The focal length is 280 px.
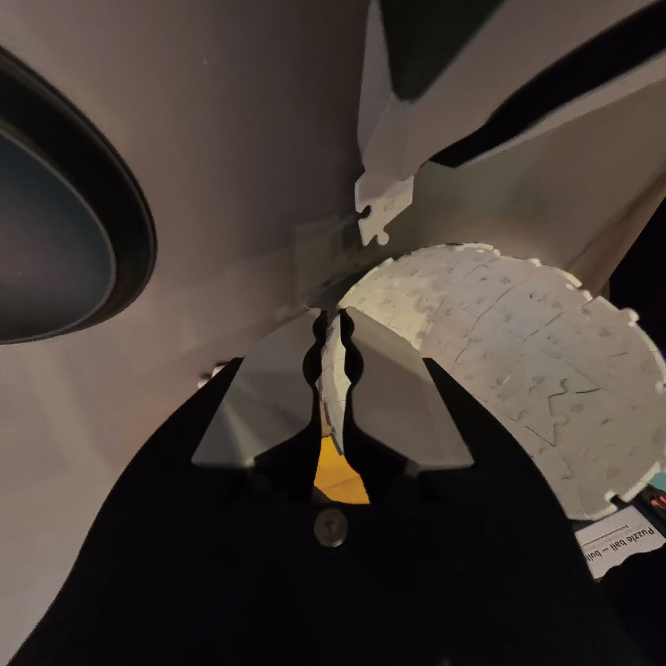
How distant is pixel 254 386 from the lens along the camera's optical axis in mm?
83

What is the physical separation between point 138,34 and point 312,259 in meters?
0.083

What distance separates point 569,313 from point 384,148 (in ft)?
0.400

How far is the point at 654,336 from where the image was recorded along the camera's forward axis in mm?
286

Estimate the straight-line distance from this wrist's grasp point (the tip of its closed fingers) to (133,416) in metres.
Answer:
0.132

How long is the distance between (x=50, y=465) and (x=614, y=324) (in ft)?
0.973

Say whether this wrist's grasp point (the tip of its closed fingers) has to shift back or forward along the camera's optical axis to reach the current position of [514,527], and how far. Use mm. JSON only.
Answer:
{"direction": "back", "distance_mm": 90}

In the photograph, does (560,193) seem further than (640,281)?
No

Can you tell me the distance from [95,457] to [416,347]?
0.221 metres

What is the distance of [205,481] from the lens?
0.060 metres

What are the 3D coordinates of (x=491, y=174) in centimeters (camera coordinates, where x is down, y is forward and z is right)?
(-7.6, 13.5, 7.6)

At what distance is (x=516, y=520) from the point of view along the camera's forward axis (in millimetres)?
54

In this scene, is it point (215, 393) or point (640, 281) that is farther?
point (640, 281)

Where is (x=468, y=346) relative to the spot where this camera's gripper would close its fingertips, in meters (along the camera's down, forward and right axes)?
(0.019, 0.034, 0.085)

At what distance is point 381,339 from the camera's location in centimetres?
10.3

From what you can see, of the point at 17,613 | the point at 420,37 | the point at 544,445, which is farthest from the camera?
the point at 17,613

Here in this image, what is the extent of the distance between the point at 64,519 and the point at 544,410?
343mm

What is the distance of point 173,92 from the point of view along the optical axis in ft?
0.243

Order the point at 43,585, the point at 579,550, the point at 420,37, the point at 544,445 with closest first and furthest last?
the point at 420,37, the point at 579,550, the point at 544,445, the point at 43,585

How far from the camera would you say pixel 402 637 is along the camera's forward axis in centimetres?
3.8

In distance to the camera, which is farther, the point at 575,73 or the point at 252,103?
the point at 252,103

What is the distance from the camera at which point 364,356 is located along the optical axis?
9.4 cm

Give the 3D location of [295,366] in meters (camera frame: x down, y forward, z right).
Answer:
(0.011, 0.090, -0.012)

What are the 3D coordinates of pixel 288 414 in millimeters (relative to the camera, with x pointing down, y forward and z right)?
(22, 74, -12)

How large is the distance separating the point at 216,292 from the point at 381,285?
85 millimetres

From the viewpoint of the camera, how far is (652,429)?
9.9 cm

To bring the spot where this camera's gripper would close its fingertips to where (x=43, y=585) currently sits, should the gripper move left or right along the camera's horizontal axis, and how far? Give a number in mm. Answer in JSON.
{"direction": "left", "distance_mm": 322}
